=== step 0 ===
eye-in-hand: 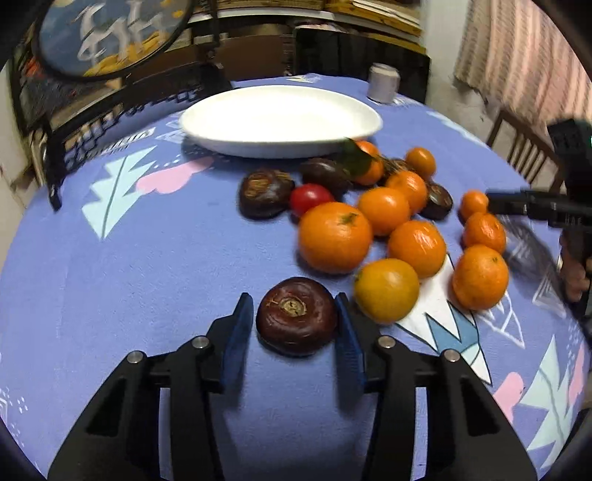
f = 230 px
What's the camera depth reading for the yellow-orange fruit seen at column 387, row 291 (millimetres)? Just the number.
99
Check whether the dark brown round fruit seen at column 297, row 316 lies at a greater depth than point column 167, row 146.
No
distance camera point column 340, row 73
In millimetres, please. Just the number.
1916
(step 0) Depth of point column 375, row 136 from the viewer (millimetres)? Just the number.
281
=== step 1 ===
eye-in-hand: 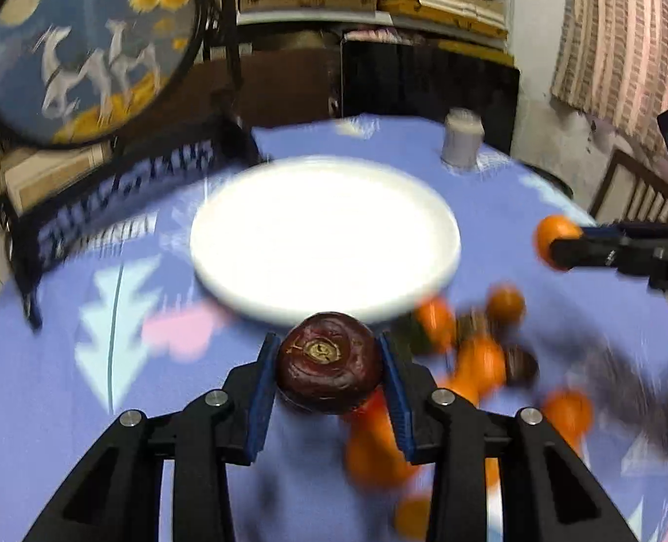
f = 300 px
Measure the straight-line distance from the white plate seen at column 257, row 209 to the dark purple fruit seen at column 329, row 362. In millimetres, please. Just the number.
259
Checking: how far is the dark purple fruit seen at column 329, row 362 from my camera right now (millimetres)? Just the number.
105
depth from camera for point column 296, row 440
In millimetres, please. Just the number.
167
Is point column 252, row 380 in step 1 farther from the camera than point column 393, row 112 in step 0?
No
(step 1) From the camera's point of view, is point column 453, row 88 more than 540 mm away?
Yes
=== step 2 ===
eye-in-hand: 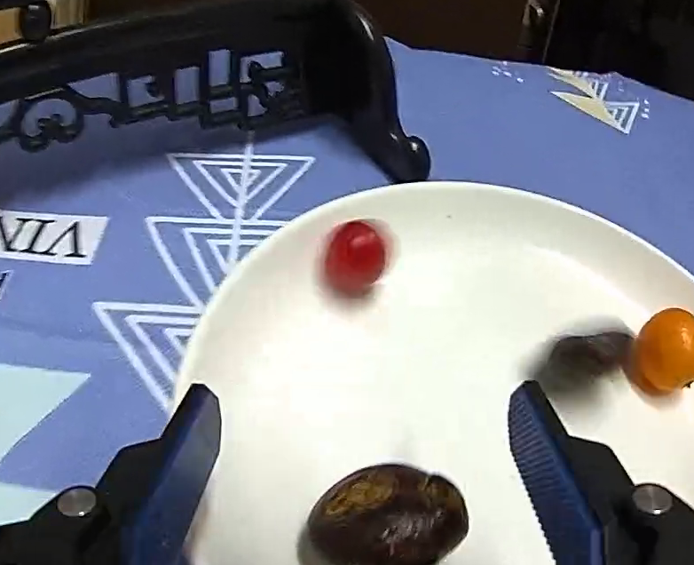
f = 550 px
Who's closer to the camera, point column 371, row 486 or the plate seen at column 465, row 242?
point column 371, row 486
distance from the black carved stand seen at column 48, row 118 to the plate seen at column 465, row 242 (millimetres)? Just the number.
219
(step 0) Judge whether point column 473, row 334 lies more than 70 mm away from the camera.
Yes
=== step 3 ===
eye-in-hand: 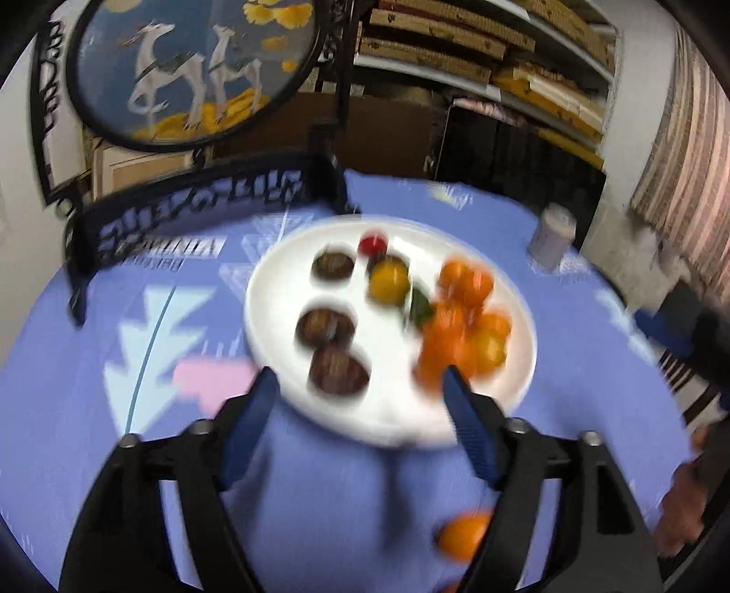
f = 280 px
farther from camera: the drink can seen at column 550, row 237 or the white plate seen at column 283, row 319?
drink can
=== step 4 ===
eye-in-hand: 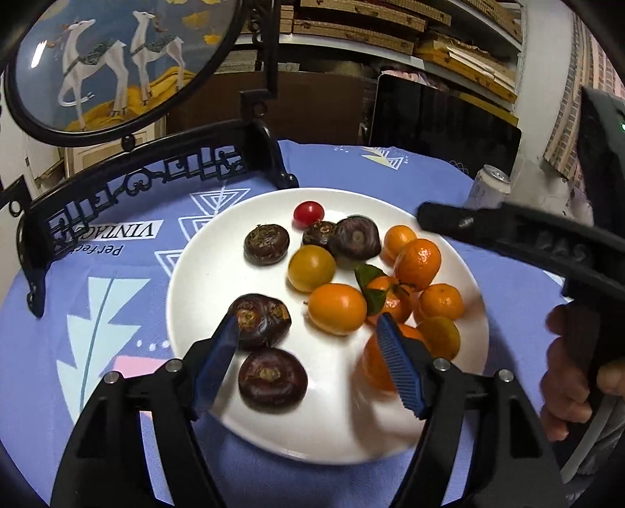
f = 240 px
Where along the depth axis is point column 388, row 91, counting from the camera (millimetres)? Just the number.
752
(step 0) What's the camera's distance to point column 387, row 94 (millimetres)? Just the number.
393
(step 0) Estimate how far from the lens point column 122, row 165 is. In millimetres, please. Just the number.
227
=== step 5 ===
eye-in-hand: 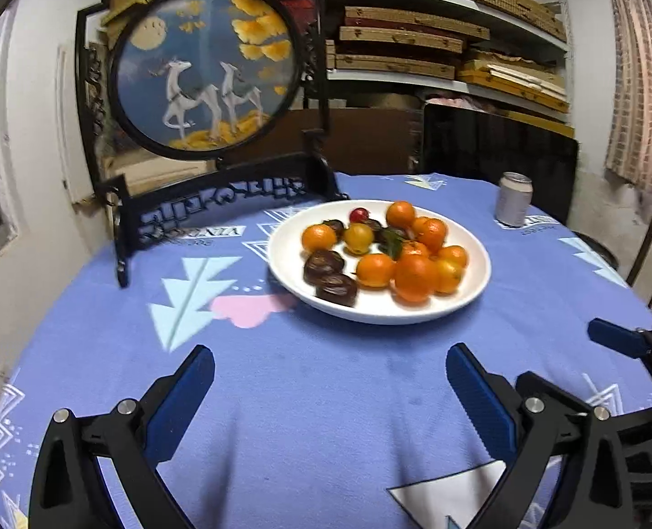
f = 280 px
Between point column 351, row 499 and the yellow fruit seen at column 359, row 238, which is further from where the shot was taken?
yellow fruit seen at column 359, row 238
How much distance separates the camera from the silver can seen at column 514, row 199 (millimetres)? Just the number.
398
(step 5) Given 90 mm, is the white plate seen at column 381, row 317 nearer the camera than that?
No
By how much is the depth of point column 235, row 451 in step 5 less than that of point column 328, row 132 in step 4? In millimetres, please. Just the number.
786
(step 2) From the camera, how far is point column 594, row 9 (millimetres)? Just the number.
834
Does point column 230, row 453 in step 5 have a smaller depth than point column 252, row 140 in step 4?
Yes
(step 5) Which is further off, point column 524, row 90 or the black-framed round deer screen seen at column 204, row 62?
point column 524, row 90
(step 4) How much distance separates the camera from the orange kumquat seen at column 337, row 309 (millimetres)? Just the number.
155
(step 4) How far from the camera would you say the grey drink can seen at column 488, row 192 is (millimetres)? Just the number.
279
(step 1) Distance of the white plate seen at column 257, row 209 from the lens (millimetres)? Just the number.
328
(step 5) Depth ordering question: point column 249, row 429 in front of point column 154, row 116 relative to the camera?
Yes
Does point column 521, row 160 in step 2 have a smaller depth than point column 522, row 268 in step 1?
No
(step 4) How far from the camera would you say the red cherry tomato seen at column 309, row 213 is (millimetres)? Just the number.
235
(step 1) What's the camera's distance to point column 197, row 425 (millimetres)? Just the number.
64
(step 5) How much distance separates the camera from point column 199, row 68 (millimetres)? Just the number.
298
